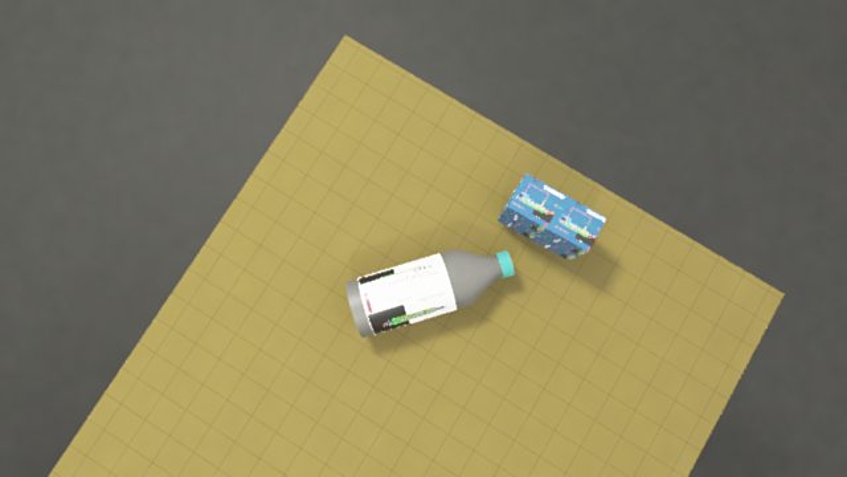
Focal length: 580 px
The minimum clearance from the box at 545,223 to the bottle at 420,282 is 3.4 cm.
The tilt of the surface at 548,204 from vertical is 90 degrees.
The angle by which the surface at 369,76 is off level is 0 degrees.
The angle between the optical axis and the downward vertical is 8 degrees.
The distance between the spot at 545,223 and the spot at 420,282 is 15.4 cm.
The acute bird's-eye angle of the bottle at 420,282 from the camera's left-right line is 17 degrees.
